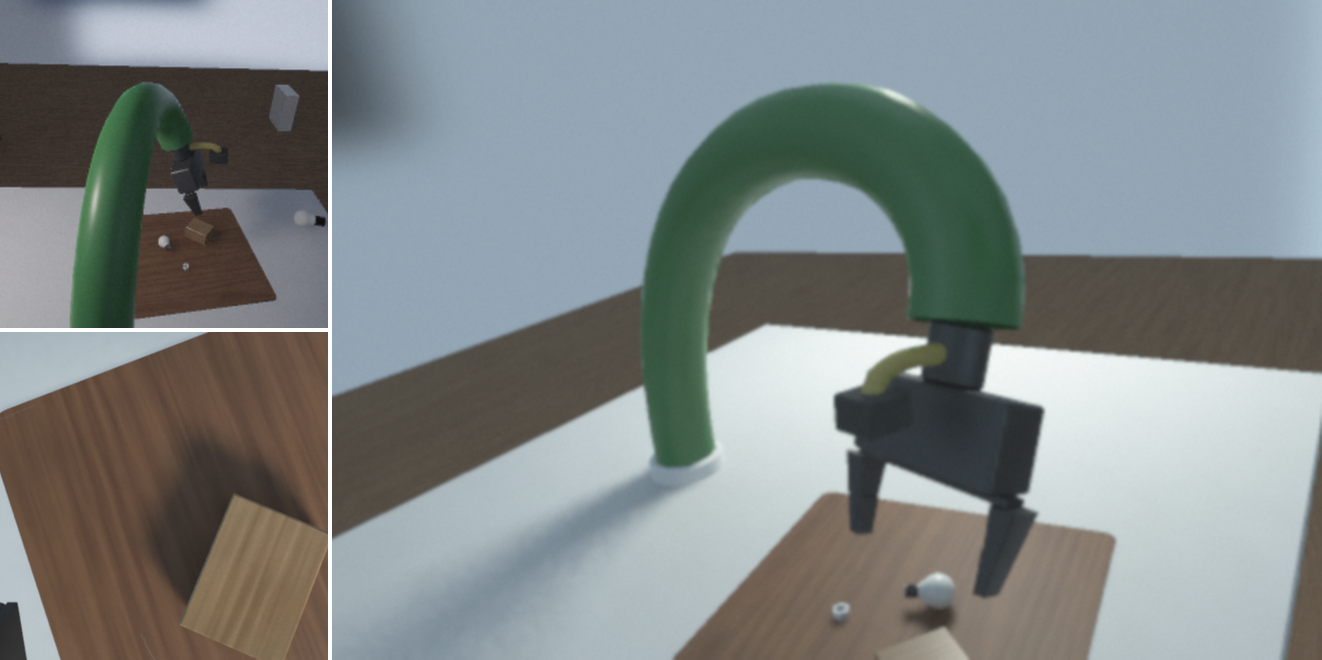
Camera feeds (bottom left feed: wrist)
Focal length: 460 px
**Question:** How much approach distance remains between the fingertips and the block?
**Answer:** About 2.9in along the axis.

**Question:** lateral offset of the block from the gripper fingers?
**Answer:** 0.2in to the right, approximately.

